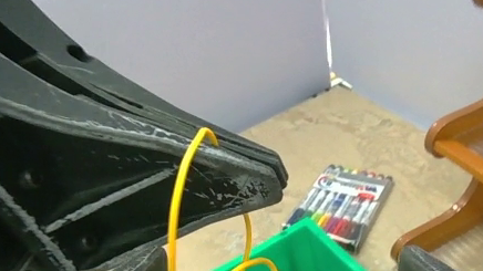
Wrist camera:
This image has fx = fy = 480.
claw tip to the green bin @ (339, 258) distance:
33.1 centimeters
